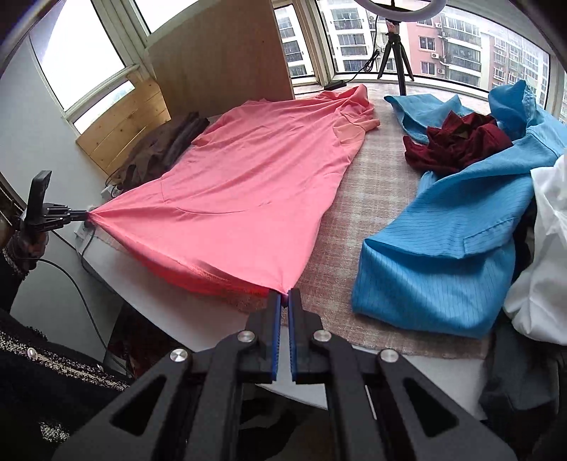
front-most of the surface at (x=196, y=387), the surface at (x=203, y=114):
The surface at (x=196, y=387)
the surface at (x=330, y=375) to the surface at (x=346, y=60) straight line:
76.7 cm
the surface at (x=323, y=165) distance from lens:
32.6 cm
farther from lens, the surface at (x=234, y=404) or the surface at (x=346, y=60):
The surface at (x=346, y=60)
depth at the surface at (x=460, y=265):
16.2 cm
